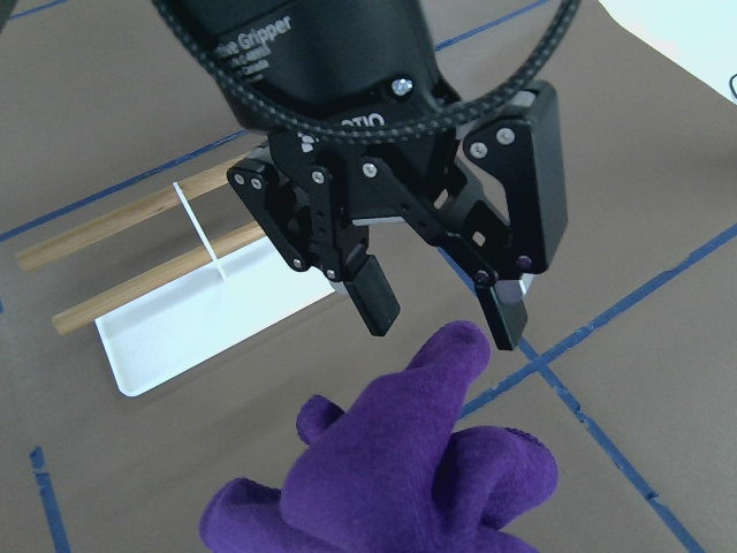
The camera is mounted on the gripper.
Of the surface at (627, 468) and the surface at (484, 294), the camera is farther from the surface at (627, 468).
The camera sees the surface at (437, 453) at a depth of 0.152 m.
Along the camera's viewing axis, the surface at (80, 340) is 0.492 m out.
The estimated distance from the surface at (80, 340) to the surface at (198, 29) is 0.415 m.
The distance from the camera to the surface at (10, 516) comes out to 0.414 m.
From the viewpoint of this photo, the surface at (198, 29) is 0.165 m away.
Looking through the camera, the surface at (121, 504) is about 0.416 m away.
